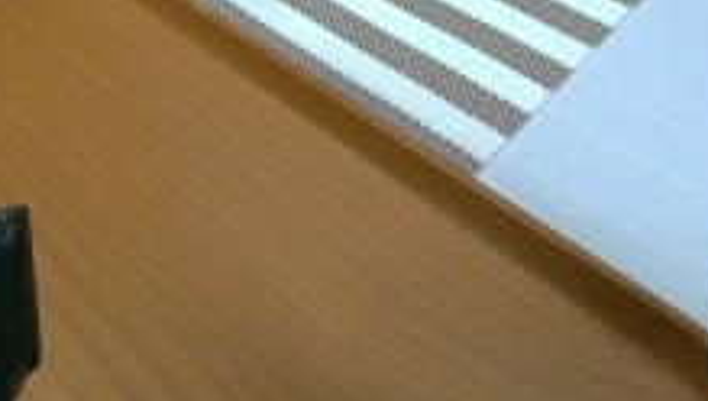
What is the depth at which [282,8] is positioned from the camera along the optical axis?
9.32 inches

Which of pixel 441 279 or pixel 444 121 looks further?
pixel 444 121

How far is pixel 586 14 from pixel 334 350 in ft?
0.453

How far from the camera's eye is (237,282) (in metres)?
0.178

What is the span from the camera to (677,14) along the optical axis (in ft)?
0.745

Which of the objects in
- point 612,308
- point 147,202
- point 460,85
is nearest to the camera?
point 612,308

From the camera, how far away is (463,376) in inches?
6.43

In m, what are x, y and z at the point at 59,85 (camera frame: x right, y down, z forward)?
(-0.094, -0.037, 0.217)

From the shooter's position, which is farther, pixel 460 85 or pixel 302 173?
pixel 460 85

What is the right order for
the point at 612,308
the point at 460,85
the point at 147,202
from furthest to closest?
1. the point at 460,85
2. the point at 147,202
3. the point at 612,308

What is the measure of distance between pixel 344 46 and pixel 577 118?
0.244 ft

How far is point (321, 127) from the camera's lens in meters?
0.202

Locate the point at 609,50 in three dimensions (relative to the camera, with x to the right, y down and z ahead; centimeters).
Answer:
(7.8, -4.6, 22.0)

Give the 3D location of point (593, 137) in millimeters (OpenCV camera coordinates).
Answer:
(67, -18, 203)

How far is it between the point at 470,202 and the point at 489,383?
0.045 m

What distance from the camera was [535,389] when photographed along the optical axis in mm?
161

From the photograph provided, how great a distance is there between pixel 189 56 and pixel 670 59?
0.148 metres

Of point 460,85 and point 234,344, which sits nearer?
point 234,344

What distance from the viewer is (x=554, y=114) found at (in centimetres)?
20.8

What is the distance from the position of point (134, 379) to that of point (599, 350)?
10.8cm

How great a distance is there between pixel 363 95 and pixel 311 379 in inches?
3.57

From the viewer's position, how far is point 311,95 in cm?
20.1

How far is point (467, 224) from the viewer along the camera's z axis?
182 millimetres
